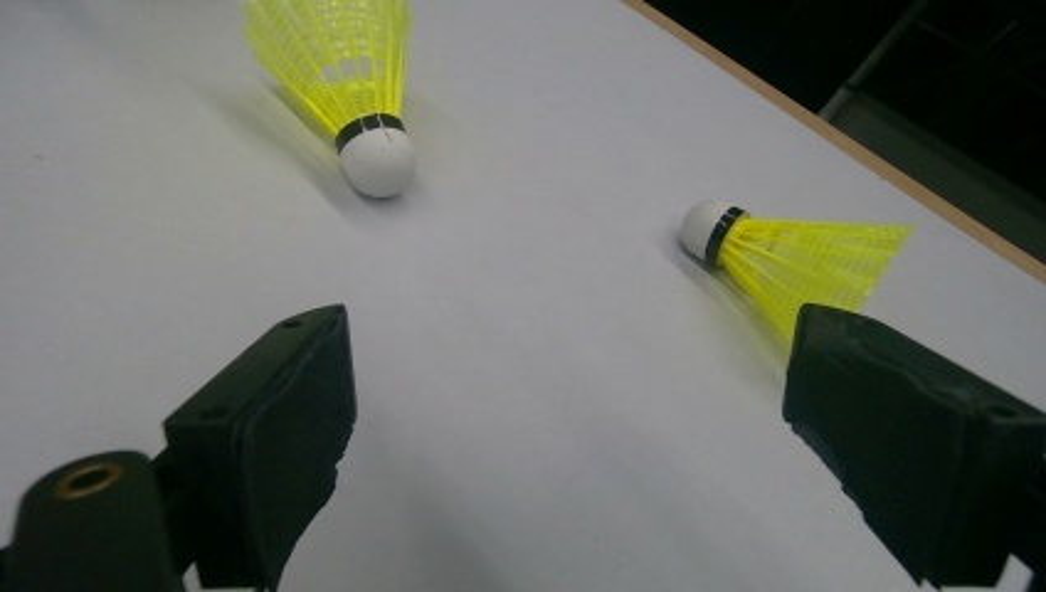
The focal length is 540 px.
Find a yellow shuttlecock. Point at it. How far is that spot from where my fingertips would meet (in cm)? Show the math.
Where the fingertips would meet: at (564, 327), depth ≈ 11.2 cm
Yellow shuttlecock: at (798, 262), depth ≈ 20.2 cm
Ahead = object depth - fingertip depth = 20.2 - 11.2 = 9.0 cm
Right of the fingertips ≈ 9.5 cm
Down from the fingertips ≈ -1.9 cm
Total distance = sqrt(ahead^2 + right^2 + down^2) = sqrt(9.0^2 + 9.5^2 + (-1.9)^2) = 13.2 cm
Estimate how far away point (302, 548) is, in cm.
12.3
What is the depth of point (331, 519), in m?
0.129
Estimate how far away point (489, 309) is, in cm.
18.6
